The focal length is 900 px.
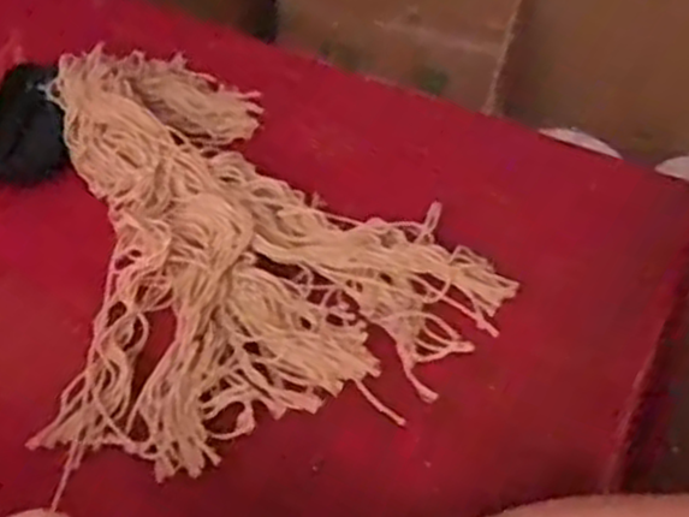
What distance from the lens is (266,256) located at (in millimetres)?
499

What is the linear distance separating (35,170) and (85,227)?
52mm

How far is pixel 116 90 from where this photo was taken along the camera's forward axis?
563 millimetres

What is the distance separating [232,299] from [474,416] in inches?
5.41

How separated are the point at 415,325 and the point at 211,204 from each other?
13.4 centimetres

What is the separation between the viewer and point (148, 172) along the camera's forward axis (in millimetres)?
528

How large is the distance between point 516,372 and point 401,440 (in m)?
0.076

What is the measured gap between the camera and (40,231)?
0.624 metres

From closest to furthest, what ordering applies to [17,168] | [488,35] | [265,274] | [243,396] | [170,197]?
[243,396] < [265,274] < [170,197] < [17,168] < [488,35]

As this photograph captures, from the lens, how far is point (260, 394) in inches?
17.19

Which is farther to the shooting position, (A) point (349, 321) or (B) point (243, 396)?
(A) point (349, 321)

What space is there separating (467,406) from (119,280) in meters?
0.195

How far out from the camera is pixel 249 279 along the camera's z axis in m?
0.473

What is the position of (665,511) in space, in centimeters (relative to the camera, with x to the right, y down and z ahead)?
(12.1, 9.6, 34.4)

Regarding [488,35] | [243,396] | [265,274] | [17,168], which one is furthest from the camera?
[488,35]

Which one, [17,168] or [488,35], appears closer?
[17,168]

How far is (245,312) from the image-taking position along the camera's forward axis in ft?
1.540

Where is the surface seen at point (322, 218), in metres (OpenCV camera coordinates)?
(-0.013, -0.024, 0.530)

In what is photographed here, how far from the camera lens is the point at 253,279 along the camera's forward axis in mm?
473

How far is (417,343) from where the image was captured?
0.471 meters

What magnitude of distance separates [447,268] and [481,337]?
4.6cm

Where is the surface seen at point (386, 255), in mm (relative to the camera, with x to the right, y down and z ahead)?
(24, -2, 506)

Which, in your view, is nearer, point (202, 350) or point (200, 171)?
point (202, 350)
